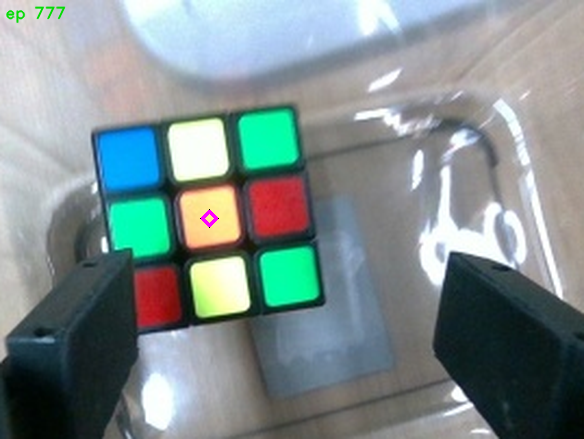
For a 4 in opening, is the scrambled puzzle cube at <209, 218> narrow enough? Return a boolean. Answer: True
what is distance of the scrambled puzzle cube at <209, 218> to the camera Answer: 5.0 in
